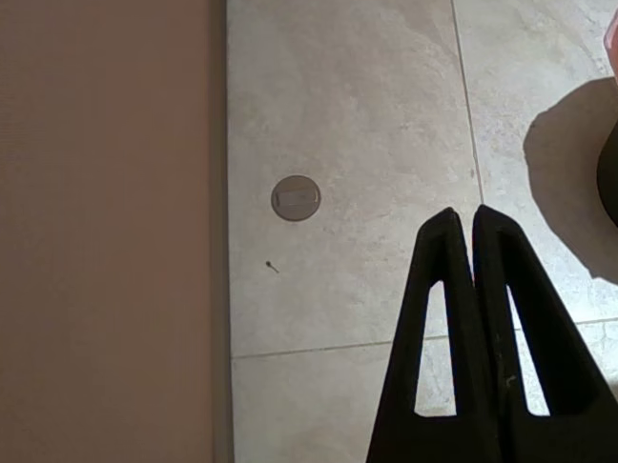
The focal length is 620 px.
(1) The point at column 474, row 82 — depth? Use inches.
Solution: About 30.6 in.
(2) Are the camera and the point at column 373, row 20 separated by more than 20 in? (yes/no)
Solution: Yes.
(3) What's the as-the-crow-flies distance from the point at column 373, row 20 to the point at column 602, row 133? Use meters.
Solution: About 0.334 m.
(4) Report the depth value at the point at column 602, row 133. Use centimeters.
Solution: About 73.4 cm.
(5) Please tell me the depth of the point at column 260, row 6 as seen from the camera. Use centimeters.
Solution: About 87.1 cm.
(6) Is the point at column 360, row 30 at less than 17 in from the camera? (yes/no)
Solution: No.
